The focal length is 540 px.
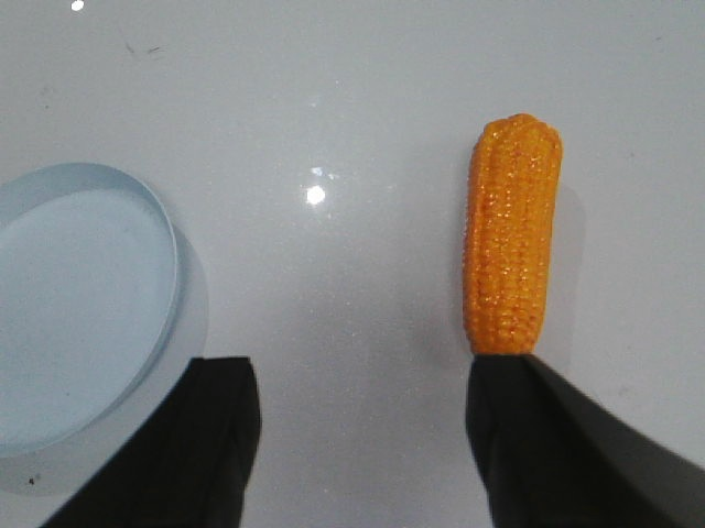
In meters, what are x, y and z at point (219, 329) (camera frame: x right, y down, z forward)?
(-0.075, 0.045, 0.316)

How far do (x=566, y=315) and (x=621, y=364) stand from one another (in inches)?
1.33

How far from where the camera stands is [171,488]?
0.250 feet

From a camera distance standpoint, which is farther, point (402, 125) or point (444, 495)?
point (402, 125)

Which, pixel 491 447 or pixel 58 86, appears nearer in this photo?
pixel 491 447

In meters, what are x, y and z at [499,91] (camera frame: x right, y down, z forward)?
(0.095, -0.101, 0.343)

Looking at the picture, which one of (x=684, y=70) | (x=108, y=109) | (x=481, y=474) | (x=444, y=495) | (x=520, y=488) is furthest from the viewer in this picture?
(x=108, y=109)

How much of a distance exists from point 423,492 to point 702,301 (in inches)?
6.55

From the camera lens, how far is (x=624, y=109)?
12.64 inches

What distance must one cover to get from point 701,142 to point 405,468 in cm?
23.9

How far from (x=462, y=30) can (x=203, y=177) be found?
0.658 feet

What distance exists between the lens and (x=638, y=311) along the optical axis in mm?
275

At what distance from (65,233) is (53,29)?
0.664 feet

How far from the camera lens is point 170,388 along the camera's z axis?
307 mm

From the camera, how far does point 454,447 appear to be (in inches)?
10.53

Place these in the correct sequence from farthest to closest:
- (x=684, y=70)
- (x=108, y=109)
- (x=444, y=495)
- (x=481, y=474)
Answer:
1. (x=108, y=109)
2. (x=684, y=70)
3. (x=444, y=495)
4. (x=481, y=474)

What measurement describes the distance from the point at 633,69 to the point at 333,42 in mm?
196

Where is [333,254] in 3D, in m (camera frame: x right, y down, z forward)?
(-0.009, 0.002, 0.321)

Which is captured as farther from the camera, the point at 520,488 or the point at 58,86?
the point at 58,86

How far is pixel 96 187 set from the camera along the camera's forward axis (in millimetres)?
373

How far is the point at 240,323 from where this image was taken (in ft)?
1.034

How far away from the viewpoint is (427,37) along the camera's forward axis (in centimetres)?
37.2

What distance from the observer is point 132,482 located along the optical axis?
7.7 centimetres
